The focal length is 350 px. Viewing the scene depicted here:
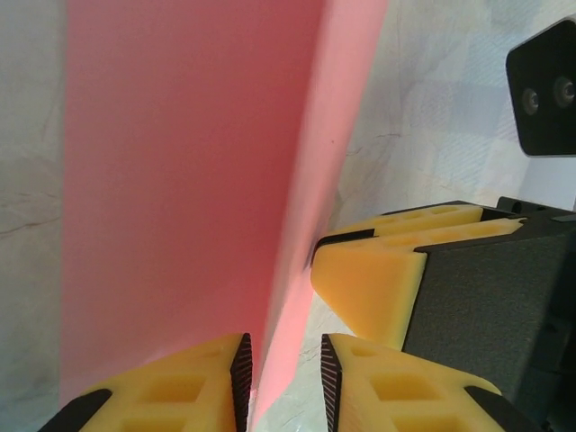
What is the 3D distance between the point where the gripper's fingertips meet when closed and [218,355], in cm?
2.3

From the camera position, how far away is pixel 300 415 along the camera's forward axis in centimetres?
18.3

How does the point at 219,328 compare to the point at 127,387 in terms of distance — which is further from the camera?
the point at 219,328

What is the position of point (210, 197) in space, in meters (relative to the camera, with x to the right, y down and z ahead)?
(-0.019, -0.005, 0.094)

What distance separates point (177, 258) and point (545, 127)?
0.428 feet

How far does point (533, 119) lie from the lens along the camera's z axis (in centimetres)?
12.7

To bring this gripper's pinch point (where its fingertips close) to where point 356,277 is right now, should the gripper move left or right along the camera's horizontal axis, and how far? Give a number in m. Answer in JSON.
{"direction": "right", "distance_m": 0.022}

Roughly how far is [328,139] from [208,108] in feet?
0.174

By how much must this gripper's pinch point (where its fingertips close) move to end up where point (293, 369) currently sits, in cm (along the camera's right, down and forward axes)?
(0.4, 3.5, 6.9)

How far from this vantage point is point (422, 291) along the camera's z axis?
0.307 feet

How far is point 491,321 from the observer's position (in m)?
0.093

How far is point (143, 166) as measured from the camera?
78mm

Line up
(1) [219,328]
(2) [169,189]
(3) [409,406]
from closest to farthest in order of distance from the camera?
(3) [409,406] → (2) [169,189] → (1) [219,328]

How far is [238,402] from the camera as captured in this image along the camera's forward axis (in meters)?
0.081

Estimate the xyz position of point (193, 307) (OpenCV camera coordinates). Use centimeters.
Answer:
(-2.6, 2.6, 10.2)

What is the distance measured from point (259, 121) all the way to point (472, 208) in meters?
0.086

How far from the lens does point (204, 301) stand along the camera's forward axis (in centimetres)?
10.5

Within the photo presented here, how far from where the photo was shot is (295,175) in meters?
0.118

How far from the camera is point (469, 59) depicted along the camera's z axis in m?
0.207

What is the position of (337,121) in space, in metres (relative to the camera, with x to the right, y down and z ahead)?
(0.020, -0.034, 0.127)

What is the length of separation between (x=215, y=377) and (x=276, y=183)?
63mm

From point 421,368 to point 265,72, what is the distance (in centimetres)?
8.0

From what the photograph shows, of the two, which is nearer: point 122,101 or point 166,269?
point 122,101

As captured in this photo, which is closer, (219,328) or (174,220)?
(174,220)

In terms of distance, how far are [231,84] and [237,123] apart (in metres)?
0.010

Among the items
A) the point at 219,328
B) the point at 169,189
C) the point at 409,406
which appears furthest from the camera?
the point at 219,328

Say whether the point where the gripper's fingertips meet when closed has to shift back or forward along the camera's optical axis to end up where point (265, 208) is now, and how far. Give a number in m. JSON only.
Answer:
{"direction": "forward", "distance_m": 0.020}
